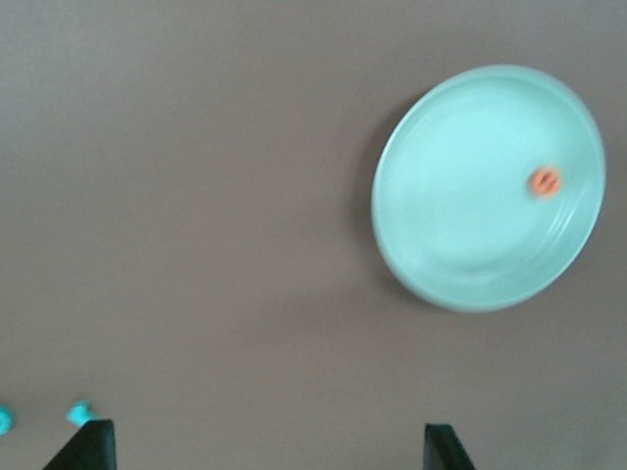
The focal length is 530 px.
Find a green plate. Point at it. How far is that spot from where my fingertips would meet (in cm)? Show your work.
Where the fingertips would meet: at (274, 436), depth ≈ 16.4 cm
Green plate: at (475, 233), depth ≈ 45.8 cm
Forward = object depth - fingertip depth = 45.8 - 16.4 = 29.4 cm
Right of the fingertips ≈ 15.4 cm
Down from the fingertips ≈ -6.8 cm
Distance = √(forward² + right² + down²) = √(29.4² + 15.4² + (-6.8)²) = 33.9 cm
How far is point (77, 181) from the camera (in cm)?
41.1
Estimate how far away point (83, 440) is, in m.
0.14
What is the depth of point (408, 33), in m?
0.41
